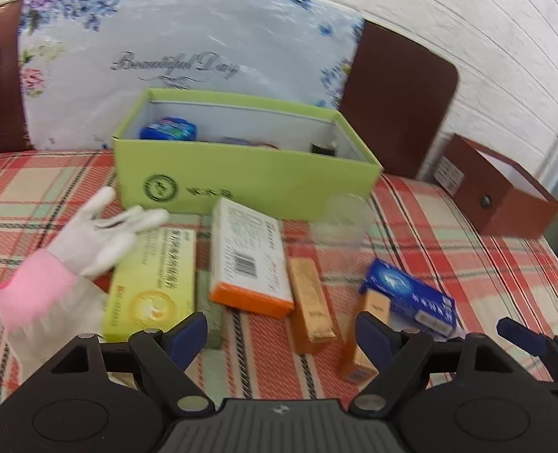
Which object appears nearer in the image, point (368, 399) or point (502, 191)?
point (368, 399)

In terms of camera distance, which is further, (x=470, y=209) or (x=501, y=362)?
(x=470, y=209)

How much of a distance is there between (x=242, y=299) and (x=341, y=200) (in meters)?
0.124

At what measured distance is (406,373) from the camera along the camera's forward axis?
0.070m

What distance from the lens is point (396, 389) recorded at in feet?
0.203

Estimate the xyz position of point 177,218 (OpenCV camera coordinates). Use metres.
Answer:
(-0.110, -0.010, 0.311)

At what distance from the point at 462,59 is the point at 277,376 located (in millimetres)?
576

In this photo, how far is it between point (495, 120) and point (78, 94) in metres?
0.780

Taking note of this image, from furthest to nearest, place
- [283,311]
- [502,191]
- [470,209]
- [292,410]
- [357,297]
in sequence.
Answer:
[470,209] → [502,191] → [357,297] → [283,311] → [292,410]

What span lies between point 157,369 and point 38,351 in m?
0.170

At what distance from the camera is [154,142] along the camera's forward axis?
25.2 cm

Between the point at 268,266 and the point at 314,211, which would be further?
the point at 314,211

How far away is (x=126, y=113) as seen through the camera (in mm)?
372

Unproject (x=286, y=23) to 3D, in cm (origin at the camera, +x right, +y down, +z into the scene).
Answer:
(1.0, -27.0, 33.2)

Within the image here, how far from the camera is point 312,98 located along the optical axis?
412 millimetres

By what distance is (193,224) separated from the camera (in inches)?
12.22

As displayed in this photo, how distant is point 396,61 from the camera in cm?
38.6

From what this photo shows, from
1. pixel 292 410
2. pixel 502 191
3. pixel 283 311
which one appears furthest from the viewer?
pixel 502 191

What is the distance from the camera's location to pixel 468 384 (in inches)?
2.20

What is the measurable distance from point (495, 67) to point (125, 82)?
0.652 meters

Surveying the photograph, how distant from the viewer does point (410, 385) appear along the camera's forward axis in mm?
66

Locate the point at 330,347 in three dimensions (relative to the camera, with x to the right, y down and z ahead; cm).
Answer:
(4.5, 10.5, 24.2)

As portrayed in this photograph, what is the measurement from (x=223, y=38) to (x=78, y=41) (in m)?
0.202
